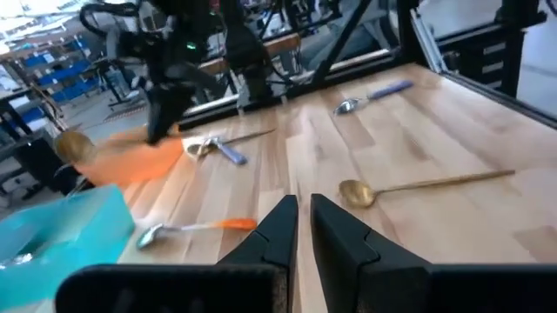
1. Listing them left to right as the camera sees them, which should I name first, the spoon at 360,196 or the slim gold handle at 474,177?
The spoon.
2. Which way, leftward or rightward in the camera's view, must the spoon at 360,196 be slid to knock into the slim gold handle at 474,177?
Rightward.
